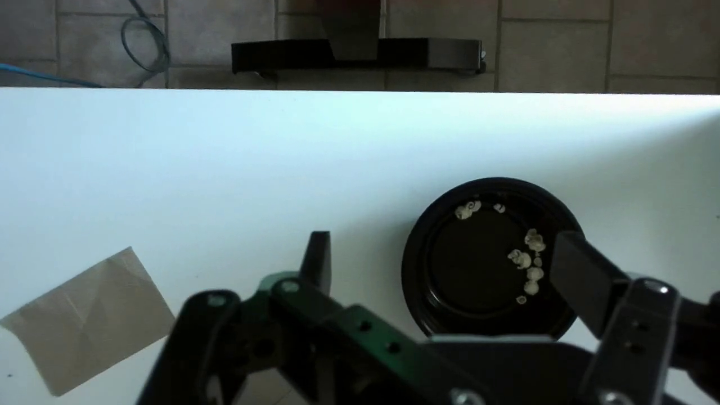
camera depth of the surface at (603, 92) = 112.1 centimetres
depth of the surface at (212, 265) = 45.8 centimetres
distance from camera to the surface at (432, 225) = 39.1 centimetres
depth reading for the surface at (24, 76) = 121.2 centimetres
the surface at (235, 279) depth = 45.8 centimetres
distance the surface at (212, 265) to the surface at (432, 225) = 24.6 centimetres
lens-to-surface at (418, 28) distance = 111.9 centimetres
